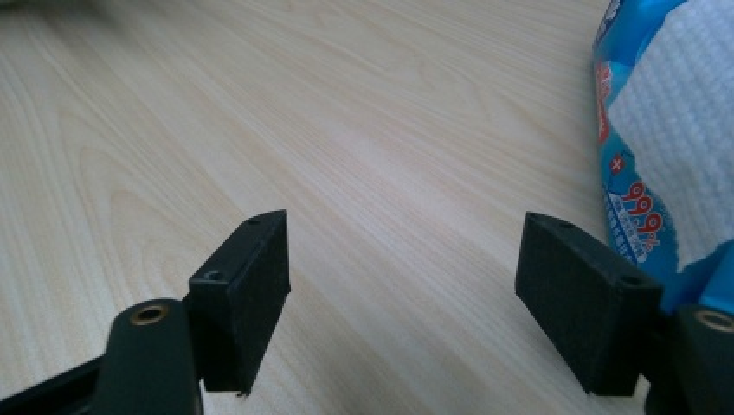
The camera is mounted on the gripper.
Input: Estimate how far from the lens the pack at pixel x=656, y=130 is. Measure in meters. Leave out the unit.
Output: 0.106
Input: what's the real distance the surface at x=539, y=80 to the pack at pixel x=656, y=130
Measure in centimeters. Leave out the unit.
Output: 12.8
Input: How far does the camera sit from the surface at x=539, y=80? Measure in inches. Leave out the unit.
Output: 8.7
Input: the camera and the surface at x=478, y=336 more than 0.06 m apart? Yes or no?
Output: Yes
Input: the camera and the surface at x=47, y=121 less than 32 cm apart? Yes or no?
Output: Yes
